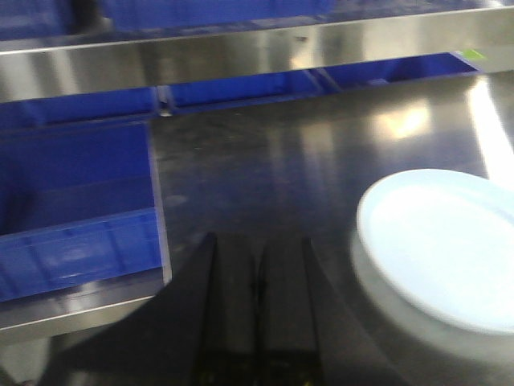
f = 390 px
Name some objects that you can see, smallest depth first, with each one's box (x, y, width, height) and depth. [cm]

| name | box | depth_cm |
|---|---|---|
| white plate | [357, 170, 157, 164] | 37.4 |
| blue plastic bin | [0, 122, 161, 179] | 100.0 |

